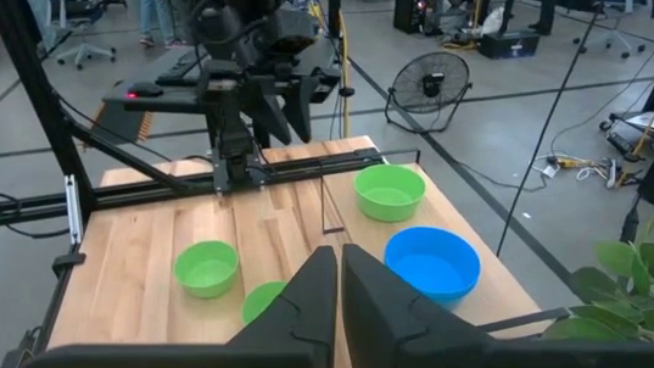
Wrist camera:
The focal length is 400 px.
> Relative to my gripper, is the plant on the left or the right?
right
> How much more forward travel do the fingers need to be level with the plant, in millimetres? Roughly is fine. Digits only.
119
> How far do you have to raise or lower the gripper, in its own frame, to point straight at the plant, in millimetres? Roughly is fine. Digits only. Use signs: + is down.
106
